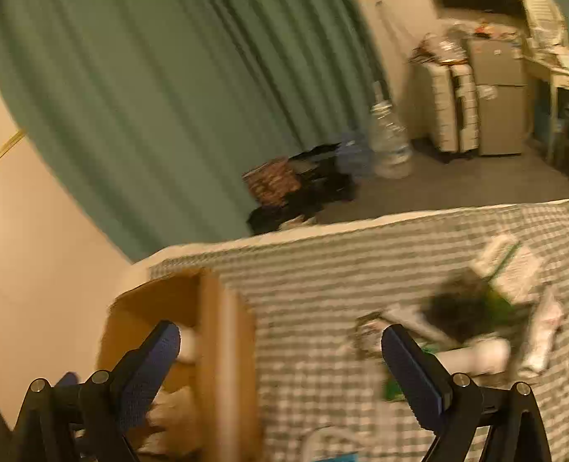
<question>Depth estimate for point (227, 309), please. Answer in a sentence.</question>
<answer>Point (227, 309) sits about 12.5 in away.</answer>
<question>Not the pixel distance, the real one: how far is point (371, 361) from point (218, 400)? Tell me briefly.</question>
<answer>Just about 7.6 in.</answer>
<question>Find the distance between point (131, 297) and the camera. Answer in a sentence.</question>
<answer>Its depth is about 13.8 in.</answer>
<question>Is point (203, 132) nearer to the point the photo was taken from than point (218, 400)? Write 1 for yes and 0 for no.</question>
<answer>0</answer>
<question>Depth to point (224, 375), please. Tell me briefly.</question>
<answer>Maybe 9.7 in.</answer>
